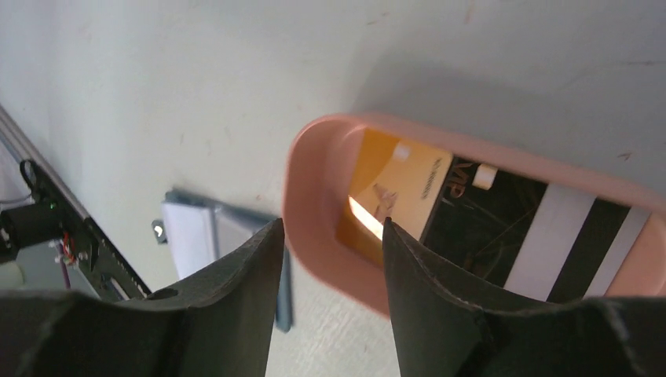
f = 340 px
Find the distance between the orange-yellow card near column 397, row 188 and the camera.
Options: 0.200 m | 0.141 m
0.200 m
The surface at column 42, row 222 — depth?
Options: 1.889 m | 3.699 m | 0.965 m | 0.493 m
0.493 m
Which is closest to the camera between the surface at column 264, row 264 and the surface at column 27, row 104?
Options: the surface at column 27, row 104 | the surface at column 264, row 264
the surface at column 264, row 264
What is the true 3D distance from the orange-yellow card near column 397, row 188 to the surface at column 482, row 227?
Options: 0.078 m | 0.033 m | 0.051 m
0.051 m
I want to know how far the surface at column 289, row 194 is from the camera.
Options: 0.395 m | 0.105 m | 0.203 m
0.203 m
